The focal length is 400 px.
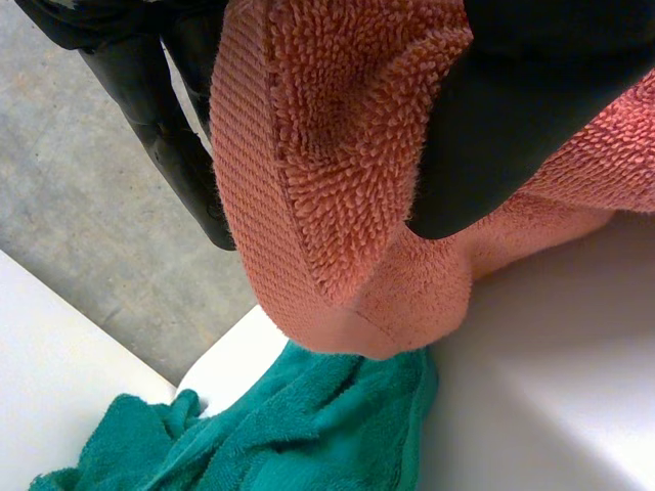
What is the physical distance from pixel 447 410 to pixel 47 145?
523 mm

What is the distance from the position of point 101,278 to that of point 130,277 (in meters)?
0.04

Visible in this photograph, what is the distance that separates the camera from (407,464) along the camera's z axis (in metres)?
0.19

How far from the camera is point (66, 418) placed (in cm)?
39.8

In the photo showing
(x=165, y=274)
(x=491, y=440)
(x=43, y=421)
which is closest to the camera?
(x=491, y=440)

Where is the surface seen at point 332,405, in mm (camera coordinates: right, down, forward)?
(2, 98, 251)

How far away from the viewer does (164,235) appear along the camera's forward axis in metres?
0.54

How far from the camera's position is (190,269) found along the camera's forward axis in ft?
1.82

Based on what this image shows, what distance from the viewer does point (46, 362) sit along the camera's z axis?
431 mm

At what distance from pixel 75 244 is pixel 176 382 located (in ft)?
0.78

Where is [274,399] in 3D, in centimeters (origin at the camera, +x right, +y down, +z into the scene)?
(-3.5, 9.9, 26.4)

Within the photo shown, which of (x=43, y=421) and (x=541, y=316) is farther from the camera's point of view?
(x=43, y=421)

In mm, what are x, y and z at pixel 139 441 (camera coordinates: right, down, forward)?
(-162, 165, 341)

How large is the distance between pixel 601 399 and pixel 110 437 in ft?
1.17

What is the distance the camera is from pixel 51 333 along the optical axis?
0.46 meters

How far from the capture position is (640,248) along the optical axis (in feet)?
0.70

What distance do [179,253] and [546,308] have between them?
17.98 inches

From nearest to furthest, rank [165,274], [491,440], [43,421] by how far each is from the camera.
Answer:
1. [491,440]
2. [43,421]
3. [165,274]

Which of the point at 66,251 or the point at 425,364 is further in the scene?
the point at 66,251

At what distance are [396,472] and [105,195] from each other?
1.562ft

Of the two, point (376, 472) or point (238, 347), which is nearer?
point (376, 472)

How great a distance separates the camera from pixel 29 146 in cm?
47.2

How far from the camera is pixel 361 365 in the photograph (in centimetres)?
27.9
